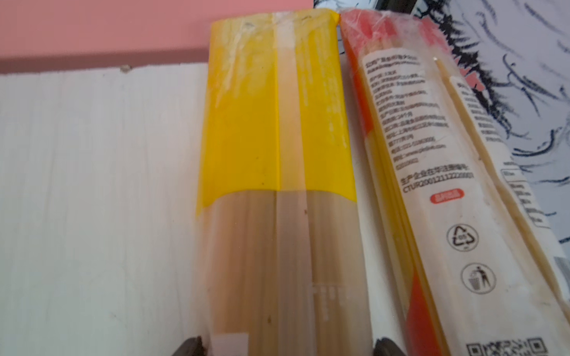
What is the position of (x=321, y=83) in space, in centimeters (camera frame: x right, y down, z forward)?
(2.0, -4.7, 14.6)

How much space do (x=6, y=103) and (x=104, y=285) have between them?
0.385 ft

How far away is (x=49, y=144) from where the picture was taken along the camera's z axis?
5.43 inches

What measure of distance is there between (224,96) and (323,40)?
7.3 cm

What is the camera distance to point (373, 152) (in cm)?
14.7

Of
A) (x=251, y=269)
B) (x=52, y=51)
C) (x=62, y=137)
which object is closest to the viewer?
(x=251, y=269)

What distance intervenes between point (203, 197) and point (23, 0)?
25.5cm

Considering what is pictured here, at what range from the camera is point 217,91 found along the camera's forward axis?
0.14 m

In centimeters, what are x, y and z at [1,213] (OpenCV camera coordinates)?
(-12.8, 1.5, 11.7)

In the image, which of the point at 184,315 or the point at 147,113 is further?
the point at 147,113

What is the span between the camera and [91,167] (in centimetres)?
13.4

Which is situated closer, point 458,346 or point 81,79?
point 458,346

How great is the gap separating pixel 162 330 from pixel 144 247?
0.04 meters

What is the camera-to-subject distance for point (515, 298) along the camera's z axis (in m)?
0.09

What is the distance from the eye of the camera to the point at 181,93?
0.554ft

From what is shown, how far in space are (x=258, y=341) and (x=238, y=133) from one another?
0.273ft

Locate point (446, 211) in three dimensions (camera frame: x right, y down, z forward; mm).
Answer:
(70, 14, 112)

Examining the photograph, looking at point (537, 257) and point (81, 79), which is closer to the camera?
point (537, 257)

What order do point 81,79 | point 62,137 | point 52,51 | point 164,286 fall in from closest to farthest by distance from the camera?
point 164,286, point 62,137, point 81,79, point 52,51

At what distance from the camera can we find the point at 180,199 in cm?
13.2

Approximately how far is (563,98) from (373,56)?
0.16 m

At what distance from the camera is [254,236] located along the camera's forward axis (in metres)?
0.10

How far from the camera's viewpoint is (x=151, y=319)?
103mm
